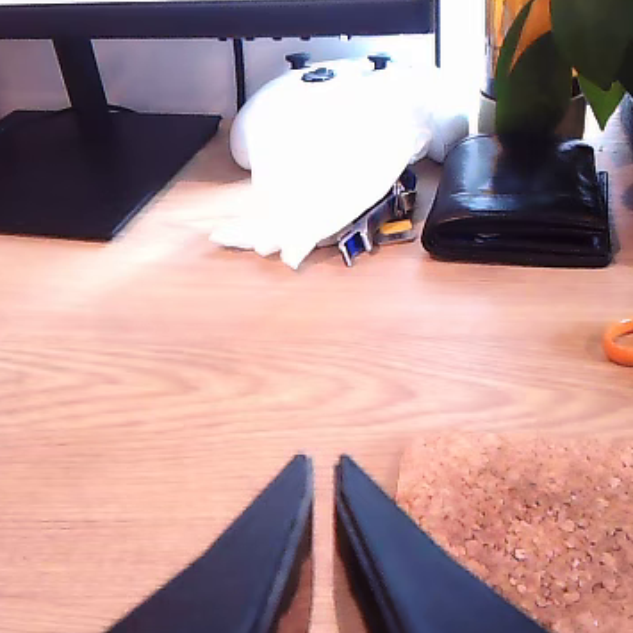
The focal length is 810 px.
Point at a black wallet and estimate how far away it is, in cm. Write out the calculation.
Pixel: (521, 198)
Edges: (436, 199), (607, 203)
Size in the image = sqrt((607 - 436)^2 + (203 - 199)^2) = 171 px
True size: about 8.8 cm
Distance = focal length * true size / size in the image = 810 * 8.8 / 171 = 41.7 cm
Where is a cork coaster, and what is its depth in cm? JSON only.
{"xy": [576, 526], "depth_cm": 27.1}
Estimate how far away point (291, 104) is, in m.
0.473
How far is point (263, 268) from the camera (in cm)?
44.3
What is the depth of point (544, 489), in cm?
28.6
